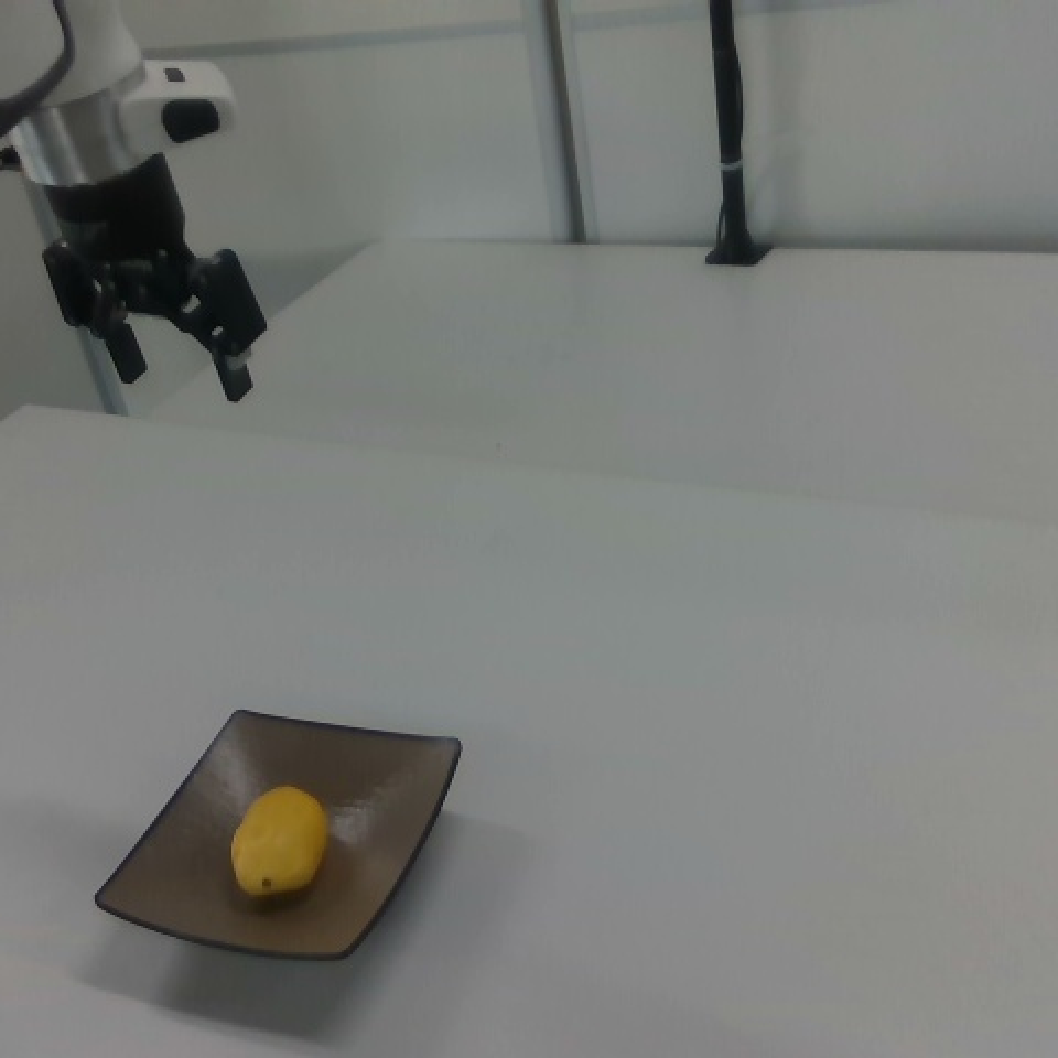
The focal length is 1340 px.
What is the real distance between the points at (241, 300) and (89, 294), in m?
0.139
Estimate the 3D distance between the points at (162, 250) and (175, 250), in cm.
1.0
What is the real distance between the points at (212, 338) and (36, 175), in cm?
14.3
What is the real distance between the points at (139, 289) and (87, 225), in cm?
5.6
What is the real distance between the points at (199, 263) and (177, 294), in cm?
2.9
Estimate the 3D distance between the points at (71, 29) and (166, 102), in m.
0.067
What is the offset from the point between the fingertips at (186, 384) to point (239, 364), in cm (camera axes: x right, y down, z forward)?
4.3, -0.8, -4.4
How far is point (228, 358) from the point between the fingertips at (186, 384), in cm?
6.3
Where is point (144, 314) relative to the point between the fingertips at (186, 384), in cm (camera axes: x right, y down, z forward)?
-1.8, -4.1, -4.5
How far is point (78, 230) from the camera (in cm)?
80.4
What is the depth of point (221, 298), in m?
0.824
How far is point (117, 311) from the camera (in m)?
0.888
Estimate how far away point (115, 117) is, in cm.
76.0
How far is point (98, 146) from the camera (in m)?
0.763
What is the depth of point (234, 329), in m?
0.837
